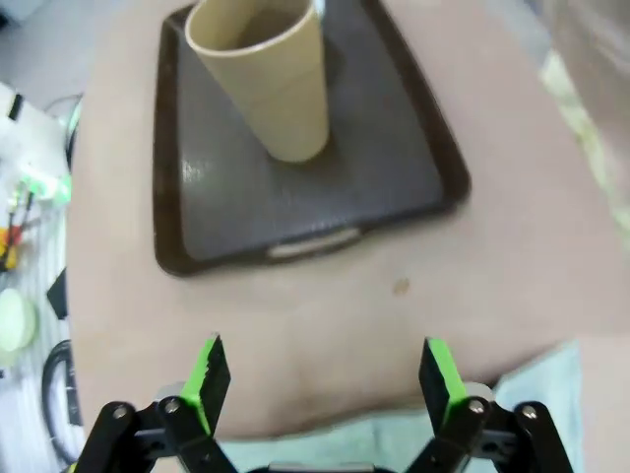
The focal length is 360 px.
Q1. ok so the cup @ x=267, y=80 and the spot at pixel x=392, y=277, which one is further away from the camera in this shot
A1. The spot at pixel x=392, y=277

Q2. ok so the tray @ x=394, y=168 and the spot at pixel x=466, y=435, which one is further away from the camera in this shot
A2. The tray @ x=394, y=168

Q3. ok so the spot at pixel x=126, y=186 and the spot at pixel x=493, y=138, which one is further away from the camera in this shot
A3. The spot at pixel x=126, y=186

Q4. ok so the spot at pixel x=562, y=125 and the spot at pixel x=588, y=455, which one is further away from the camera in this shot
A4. The spot at pixel x=562, y=125

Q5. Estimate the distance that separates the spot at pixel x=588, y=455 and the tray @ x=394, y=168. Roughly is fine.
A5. 34 centimeters

